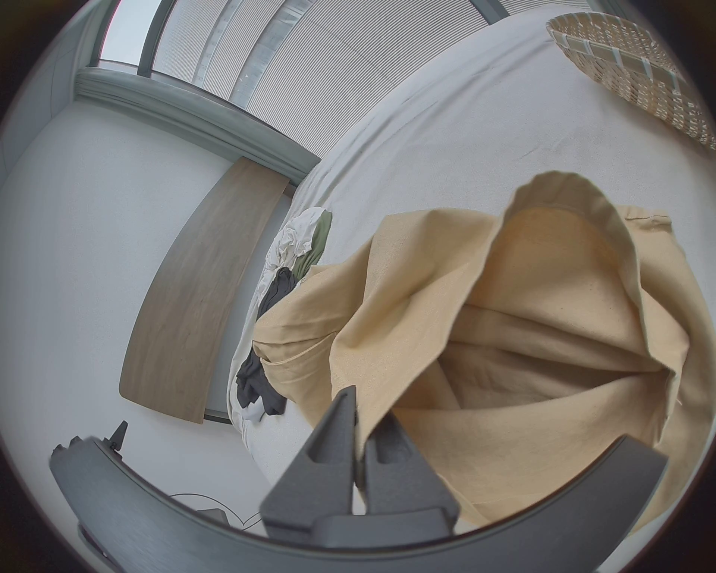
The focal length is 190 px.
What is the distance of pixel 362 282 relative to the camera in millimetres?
174

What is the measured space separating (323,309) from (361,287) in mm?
39

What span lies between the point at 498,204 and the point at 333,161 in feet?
2.51

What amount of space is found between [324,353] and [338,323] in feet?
0.10

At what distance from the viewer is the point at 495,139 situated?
0.534 ft

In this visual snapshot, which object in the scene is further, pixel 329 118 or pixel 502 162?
pixel 329 118

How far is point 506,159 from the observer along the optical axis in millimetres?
147

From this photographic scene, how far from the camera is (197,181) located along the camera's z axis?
2.855ft

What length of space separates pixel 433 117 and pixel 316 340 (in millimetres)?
430

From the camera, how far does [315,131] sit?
988mm

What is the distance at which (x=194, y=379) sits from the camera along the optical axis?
0.60 m

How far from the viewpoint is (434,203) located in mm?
213

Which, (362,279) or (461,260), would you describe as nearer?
(461,260)

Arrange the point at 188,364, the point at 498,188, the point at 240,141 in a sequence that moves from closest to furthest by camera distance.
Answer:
1. the point at 498,188
2. the point at 188,364
3. the point at 240,141

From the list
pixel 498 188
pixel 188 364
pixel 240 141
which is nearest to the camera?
pixel 498 188

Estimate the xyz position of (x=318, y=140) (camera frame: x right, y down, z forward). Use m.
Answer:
(-0.245, -0.933, 1.039)

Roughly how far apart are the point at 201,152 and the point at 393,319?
1631mm

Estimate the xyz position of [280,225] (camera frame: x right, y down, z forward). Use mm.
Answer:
(-470, -382, 1110)

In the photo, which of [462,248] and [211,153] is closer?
[462,248]

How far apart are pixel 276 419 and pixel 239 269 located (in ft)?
2.55

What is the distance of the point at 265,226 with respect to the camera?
1.05 metres

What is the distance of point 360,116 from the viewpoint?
0.89 m

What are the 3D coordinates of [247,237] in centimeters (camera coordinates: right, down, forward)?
(-58.4, -26.7, 93.5)
